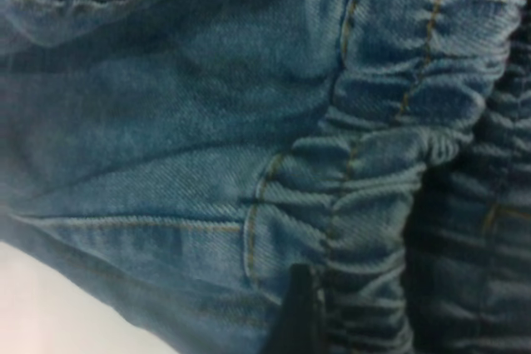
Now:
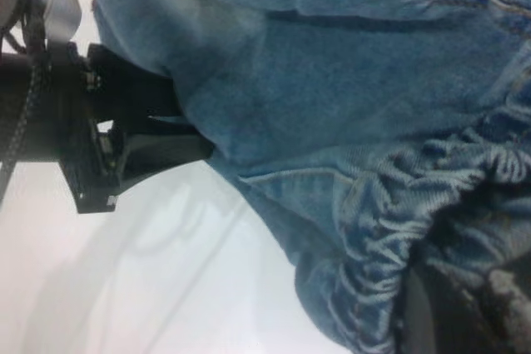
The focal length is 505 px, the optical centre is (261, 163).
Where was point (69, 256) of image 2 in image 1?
out of view
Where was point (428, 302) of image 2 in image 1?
on the gripper
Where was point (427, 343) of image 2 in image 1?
on the gripper
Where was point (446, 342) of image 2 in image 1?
on the gripper
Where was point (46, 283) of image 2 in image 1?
out of view
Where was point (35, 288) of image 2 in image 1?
out of view
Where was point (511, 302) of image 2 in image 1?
on the gripper
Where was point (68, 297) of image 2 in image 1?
out of view
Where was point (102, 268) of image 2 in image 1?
out of view
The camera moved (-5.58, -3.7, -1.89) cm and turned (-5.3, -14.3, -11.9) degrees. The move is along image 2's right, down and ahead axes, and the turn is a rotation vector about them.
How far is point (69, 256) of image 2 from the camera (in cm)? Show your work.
Same point in image 1: out of view, so can't triangulate
Estimated depth: about 46.4 cm
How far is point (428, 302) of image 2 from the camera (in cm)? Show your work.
Same point in image 1: it moves with the camera, so can't triangulate
Estimated depth: about 10.3 cm
